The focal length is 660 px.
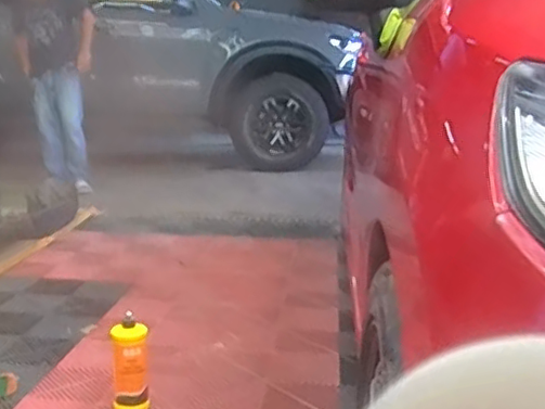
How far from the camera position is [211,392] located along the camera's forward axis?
167.0cm

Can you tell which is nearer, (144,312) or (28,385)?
(28,385)

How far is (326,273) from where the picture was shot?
258.2cm

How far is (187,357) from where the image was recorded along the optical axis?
188.4 cm

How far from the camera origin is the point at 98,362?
74.68 inches

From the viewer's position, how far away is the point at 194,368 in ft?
5.952

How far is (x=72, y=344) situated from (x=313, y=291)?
2.835 ft

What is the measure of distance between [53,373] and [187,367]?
37.3 cm

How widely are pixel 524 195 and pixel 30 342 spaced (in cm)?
184.8

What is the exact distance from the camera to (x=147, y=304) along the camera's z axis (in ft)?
7.607

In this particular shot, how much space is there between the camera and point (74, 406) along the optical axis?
1.595 m

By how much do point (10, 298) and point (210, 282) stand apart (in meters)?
0.734

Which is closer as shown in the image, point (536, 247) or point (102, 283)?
point (536, 247)

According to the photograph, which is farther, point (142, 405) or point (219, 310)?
point (219, 310)

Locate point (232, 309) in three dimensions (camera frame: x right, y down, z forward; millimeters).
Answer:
(-138, 362, 2256)

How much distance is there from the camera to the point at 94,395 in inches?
65.89

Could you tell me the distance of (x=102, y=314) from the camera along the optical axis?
224.6 cm

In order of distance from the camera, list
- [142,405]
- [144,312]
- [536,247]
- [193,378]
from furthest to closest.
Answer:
[144,312], [193,378], [142,405], [536,247]

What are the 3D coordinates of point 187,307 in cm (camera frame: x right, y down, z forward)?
(-29.6, 36.1, 228.8)

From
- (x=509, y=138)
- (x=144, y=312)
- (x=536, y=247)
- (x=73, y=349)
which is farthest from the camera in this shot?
(x=144, y=312)

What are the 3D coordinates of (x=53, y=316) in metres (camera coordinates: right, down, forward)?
(-0.735, 0.375, 2.170)

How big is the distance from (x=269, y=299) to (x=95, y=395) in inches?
31.25

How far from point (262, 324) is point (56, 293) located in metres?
0.827
